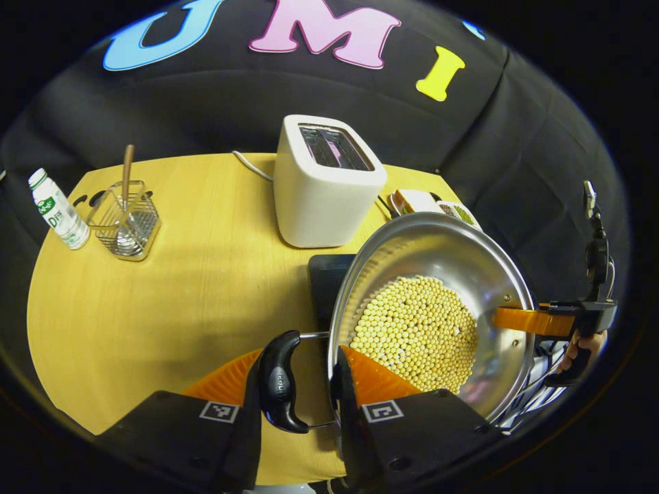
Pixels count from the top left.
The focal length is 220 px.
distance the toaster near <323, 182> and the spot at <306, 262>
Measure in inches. approximately 6.2 in
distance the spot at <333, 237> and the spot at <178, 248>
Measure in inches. approximately 10.1 in
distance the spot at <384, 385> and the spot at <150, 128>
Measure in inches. approximately 28.1 in
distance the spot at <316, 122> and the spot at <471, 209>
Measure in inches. approximately 36.7 in
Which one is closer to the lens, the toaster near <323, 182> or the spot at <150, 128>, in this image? the toaster near <323, 182>
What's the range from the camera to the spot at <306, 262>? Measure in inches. approximately 13.9 in
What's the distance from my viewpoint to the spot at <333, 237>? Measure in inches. approximately 14.1 in
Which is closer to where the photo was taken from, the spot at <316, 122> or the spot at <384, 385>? the spot at <384, 385>
